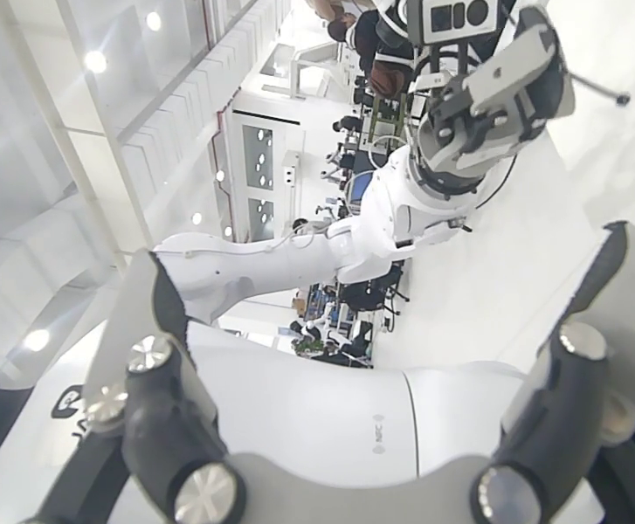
Given point (521,280) and point (192,272), return the one farther from the camera. Answer: point (521,280)
Of point (516,231) and point (215,2), which one is farther from the camera? Answer: point (215,2)
how far is it point (192,272) to point (521,280)
I need it in meters. Number only. Answer: 1.79
How far does the camera sit from point (33,367)? I need it in meters. Number only. Answer: 5.05
